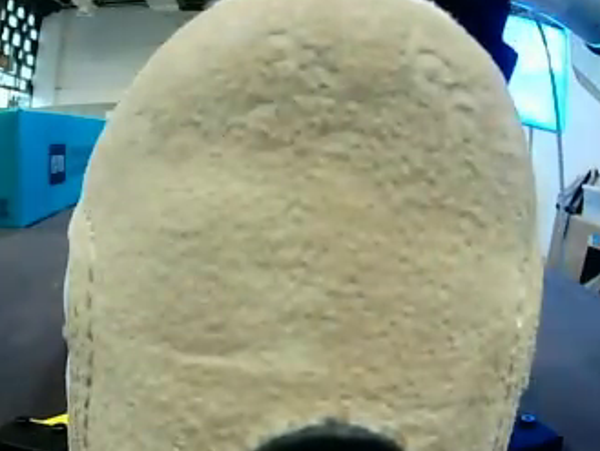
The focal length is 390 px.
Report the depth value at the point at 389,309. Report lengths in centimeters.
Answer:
4.3
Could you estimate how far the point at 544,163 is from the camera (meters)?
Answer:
2.862
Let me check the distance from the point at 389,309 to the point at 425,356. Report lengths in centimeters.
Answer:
0.8
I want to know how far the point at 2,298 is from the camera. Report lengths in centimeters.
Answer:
19.7
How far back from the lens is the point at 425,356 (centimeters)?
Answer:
4.3
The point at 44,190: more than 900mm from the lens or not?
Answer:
No.
